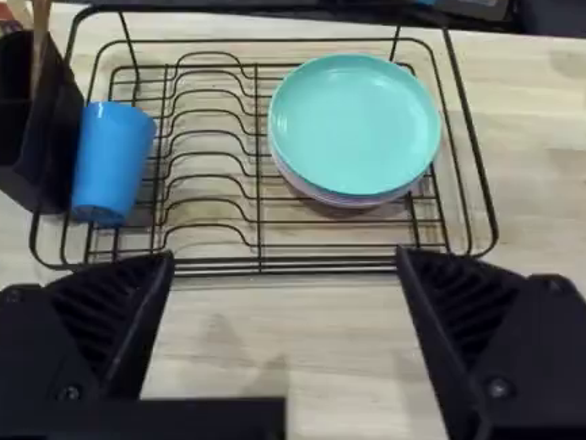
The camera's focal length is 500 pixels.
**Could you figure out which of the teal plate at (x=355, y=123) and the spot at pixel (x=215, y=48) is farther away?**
The spot at pixel (x=215, y=48).

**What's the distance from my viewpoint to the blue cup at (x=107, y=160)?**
Approx. 18.0 in.

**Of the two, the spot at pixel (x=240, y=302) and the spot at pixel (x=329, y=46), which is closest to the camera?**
The spot at pixel (x=240, y=302).

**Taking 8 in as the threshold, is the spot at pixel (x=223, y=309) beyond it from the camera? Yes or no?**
Yes.

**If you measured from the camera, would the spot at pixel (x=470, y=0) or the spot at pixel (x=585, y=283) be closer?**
The spot at pixel (x=585, y=283).

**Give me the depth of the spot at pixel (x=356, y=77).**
Approx. 21.4 in.

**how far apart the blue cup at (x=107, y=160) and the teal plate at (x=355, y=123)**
Approx. 9.9 in.

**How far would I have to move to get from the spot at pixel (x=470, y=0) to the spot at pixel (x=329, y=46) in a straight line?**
Approx. 55.7 in.

